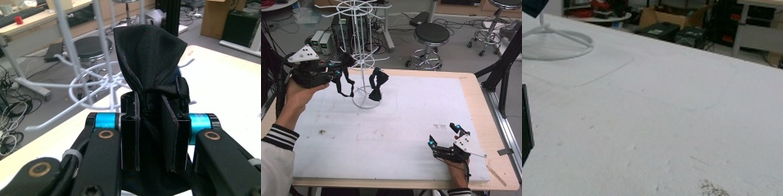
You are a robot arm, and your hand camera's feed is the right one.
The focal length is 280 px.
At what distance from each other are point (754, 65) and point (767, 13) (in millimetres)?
2386

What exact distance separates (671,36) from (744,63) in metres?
1.410

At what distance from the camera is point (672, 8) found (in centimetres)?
281.7

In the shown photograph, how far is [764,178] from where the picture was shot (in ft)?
0.663

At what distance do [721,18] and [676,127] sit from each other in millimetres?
2715

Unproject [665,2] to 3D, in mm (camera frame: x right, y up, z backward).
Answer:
(147, 1124, -3194)

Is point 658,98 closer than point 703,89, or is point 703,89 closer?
point 658,98

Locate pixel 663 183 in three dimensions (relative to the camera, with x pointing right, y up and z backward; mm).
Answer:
(7, -56, -186)

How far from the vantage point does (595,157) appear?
0.200m

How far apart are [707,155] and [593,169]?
0.087m

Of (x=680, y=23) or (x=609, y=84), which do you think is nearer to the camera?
(x=609, y=84)

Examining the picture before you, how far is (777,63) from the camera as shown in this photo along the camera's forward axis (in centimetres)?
240.6

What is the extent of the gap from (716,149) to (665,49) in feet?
0.827

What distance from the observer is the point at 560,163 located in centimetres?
19.0

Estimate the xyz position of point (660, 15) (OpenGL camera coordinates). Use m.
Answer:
(0.071, 0.782, -2.608)

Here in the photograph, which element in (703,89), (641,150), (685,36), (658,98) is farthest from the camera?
(685,36)

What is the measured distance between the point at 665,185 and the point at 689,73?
0.204m

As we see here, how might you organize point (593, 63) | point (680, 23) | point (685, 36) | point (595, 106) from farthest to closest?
point (680, 23)
point (685, 36)
point (593, 63)
point (595, 106)

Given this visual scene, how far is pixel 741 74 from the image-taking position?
1.247 feet

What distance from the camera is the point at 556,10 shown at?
241.5cm

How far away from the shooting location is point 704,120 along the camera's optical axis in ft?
0.863

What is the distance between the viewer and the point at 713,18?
2780 millimetres

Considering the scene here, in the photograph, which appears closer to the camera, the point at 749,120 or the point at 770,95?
the point at 749,120
